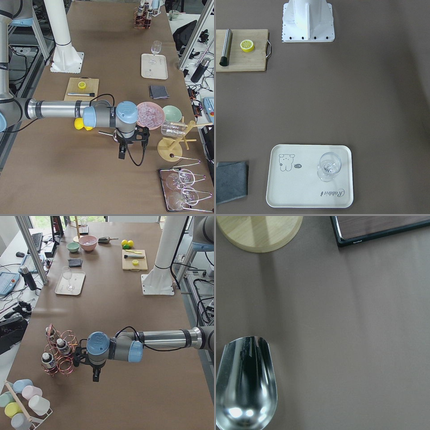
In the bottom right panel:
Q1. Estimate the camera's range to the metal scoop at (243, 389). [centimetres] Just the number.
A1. 32.5

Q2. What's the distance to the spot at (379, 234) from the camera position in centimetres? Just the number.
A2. 35.6

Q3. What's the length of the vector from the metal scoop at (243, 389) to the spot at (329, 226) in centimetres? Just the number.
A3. 30.8

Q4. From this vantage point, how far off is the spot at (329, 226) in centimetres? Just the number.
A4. 36.4

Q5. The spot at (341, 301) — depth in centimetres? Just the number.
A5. 35.8

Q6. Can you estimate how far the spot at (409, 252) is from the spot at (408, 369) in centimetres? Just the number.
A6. 20.7

